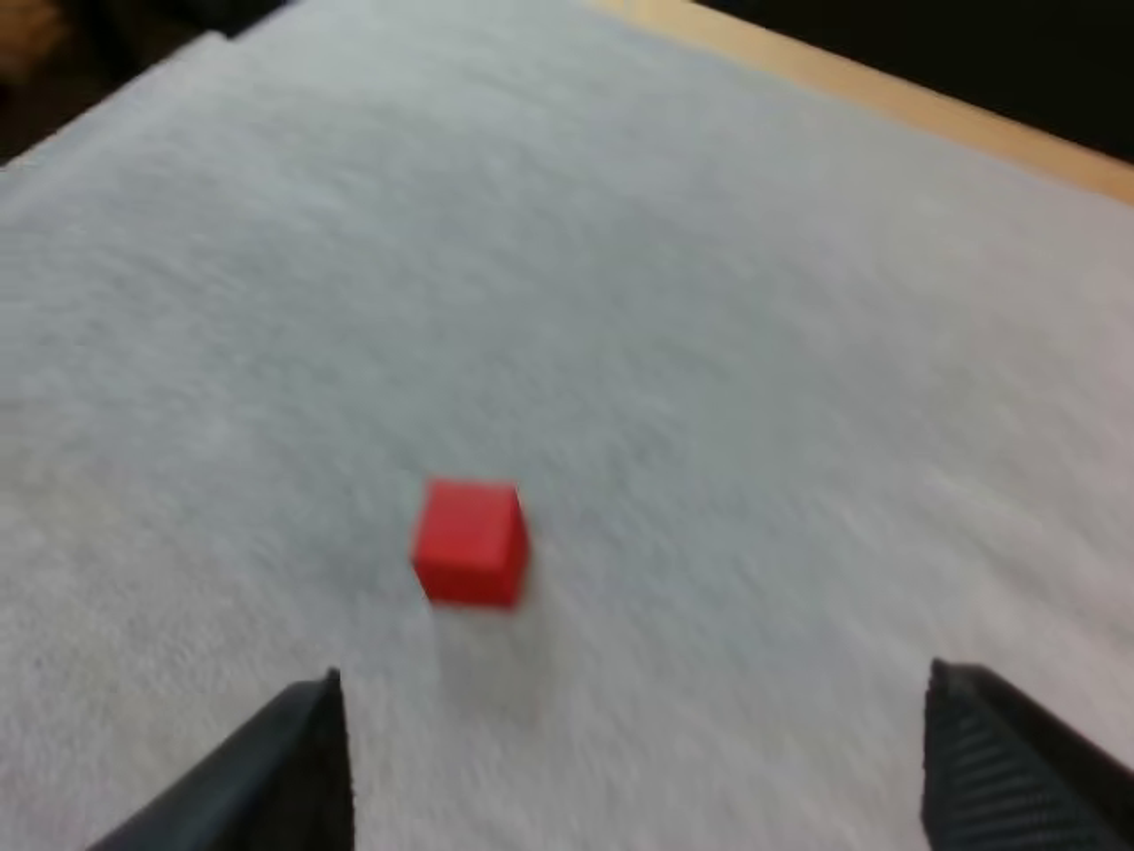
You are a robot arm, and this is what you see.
1. What does the red cube measure across? (in millimeters)
Something like 50 mm.
2. Estimate the camera's range to the red cube. (in millimeters)
The red cube sits about 440 mm away.
